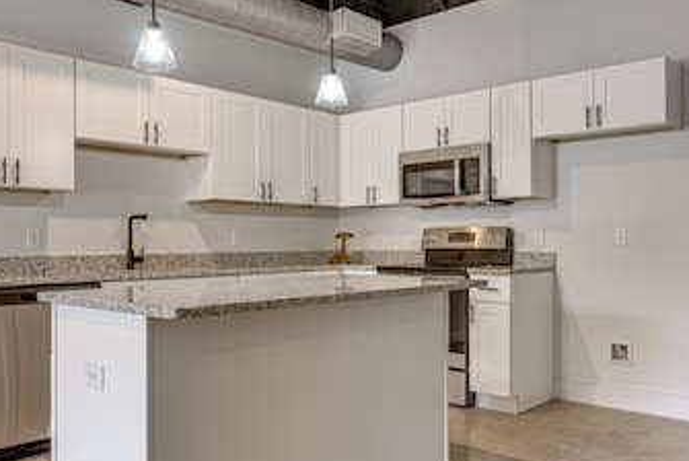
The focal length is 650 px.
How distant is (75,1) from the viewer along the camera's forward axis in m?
4.30

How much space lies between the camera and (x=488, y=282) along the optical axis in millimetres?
4165

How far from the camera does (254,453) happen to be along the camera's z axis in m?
2.24

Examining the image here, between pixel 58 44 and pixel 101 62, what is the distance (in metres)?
0.27

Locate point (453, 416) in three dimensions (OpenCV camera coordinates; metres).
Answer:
(0.70, 1.19, 4.09)

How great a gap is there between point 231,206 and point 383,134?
1341 millimetres

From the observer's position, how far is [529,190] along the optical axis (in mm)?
4350

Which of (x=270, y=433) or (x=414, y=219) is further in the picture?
(x=414, y=219)

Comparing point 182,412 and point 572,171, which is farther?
point 572,171

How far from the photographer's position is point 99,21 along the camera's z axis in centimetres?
443

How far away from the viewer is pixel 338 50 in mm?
5198

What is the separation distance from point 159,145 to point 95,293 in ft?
7.11

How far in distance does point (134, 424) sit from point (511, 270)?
2.76 metres

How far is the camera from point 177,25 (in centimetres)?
487

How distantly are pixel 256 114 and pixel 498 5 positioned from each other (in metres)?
2.02

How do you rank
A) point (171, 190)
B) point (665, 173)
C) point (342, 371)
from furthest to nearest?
point (171, 190) → point (665, 173) → point (342, 371)

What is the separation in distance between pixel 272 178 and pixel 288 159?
0.23m

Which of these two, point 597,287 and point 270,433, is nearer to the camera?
point 270,433

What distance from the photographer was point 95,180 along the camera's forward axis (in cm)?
437

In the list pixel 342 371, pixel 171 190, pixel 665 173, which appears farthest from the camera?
pixel 171 190

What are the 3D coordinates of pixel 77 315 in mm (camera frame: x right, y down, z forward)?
(-912, 294, 2278)

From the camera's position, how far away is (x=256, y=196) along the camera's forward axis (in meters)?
4.93

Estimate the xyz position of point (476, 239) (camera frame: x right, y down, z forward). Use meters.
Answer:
(1.00, 0.07, 4.82)
